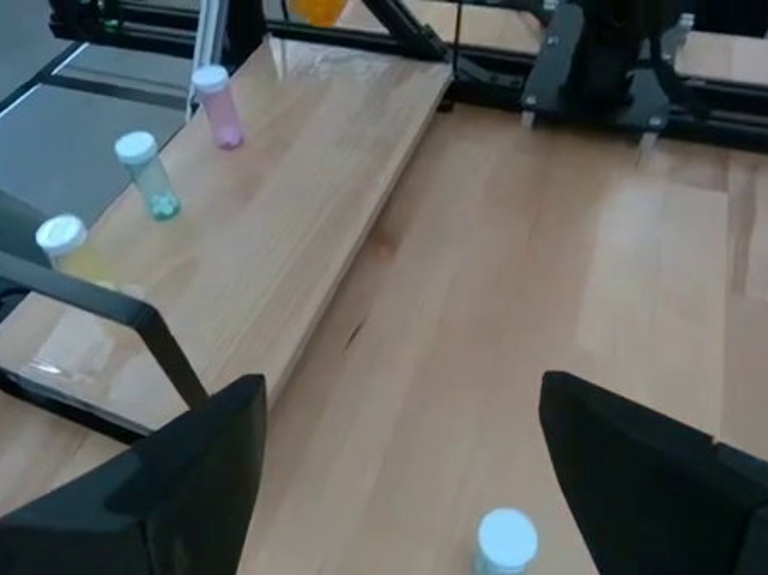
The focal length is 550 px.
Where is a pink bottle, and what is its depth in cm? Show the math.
Position in the image: (211, 76)
Endpoints: (207, 67), (228, 148)
Apparent size = √((228 - 207)² + (148 - 67)²) = 84 px
Physical size ≈ 6.5 cm
Distance from the camera = focal length × physical size / apparent size = 550 × 6.5 / 84 = 42.6 cm
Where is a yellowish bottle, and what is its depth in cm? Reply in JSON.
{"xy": [77, 259], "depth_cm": 33.6}
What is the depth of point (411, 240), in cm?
44.8
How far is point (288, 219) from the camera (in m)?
0.407
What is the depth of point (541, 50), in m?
0.545
